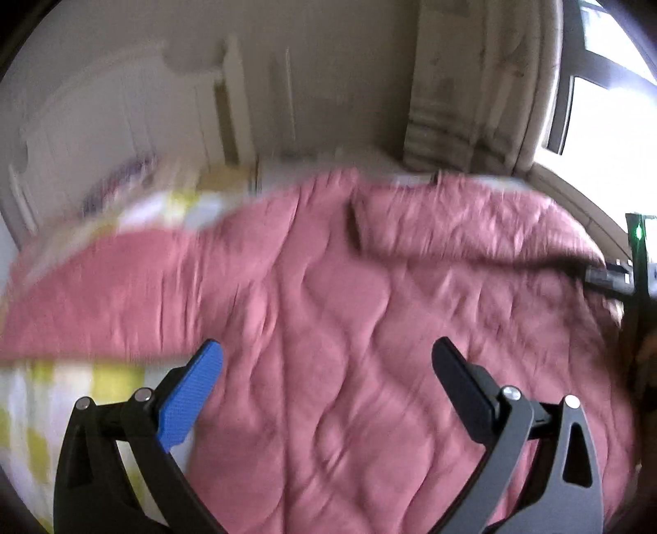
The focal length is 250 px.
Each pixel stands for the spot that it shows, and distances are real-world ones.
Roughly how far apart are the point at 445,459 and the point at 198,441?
0.157 m

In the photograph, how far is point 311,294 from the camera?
8.57 inches

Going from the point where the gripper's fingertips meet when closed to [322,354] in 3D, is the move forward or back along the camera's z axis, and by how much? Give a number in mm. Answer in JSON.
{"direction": "forward", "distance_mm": 41}

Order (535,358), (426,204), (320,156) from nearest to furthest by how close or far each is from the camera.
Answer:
(535,358) → (426,204) → (320,156)

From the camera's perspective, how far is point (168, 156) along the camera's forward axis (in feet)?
2.819

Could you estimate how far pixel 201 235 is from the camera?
27.7 cm

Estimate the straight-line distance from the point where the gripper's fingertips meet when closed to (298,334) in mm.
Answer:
60

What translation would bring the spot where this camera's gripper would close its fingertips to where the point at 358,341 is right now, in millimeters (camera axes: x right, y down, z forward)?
(24, 16, 50)

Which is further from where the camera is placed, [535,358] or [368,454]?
[535,358]

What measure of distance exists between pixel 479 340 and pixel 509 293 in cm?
7.6

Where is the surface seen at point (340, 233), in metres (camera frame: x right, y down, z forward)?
(0.015, -0.043, 0.283)

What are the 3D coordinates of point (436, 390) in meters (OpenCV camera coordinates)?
(0.072, 0.079, 0.143)

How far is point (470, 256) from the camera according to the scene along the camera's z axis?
240 millimetres

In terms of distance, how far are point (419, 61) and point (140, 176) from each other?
3.585 feet

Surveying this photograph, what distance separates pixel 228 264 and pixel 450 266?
218mm

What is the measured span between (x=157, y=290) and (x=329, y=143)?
40.91 inches

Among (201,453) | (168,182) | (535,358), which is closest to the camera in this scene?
(201,453)

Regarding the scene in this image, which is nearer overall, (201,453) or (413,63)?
(201,453)

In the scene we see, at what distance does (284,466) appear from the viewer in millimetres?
115

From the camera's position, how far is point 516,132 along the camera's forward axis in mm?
450

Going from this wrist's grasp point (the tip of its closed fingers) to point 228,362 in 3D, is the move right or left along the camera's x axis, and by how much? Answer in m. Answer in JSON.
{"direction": "left", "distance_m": 0.069}

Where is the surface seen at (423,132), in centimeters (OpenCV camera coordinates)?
(35.7, -51.3, 79.3)

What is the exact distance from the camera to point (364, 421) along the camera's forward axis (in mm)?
135

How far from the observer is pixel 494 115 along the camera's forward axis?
0.514 metres

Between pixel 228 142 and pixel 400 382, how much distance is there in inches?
42.23

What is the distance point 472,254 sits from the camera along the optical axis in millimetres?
240

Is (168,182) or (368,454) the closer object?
(368,454)
